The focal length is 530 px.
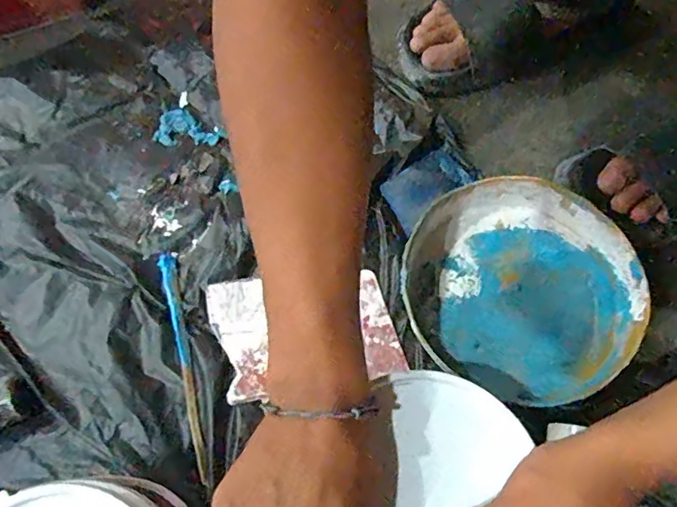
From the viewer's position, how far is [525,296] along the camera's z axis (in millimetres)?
489

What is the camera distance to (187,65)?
1.915ft

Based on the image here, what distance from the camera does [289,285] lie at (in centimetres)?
27.6

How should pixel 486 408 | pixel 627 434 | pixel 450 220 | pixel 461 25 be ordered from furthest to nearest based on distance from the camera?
pixel 461 25 → pixel 450 220 → pixel 486 408 → pixel 627 434

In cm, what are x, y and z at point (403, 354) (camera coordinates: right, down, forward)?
(5.7, 9.0, 46.5)

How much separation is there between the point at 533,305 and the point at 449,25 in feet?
1.018

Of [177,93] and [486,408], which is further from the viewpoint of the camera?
[177,93]

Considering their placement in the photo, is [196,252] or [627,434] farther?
[196,252]

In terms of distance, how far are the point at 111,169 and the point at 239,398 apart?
276mm

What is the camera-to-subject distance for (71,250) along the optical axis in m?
0.509

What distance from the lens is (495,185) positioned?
1.644ft

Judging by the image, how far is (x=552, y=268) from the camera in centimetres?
49.8

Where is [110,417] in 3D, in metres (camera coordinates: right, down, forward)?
(-0.189, 0.136, 0.438)

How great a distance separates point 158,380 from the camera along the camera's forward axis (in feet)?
1.493

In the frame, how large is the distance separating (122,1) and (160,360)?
0.438m

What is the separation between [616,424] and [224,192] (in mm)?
392

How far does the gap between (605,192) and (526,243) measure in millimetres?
94

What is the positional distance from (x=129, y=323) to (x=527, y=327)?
35.9 cm

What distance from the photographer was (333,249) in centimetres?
27.5

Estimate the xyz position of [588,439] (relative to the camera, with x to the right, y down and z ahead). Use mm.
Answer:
(142, 106, 298)

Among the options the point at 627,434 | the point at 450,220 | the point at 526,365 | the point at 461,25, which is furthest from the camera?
the point at 461,25

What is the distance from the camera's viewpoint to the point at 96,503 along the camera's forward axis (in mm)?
317

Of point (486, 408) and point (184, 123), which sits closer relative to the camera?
point (486, 408)
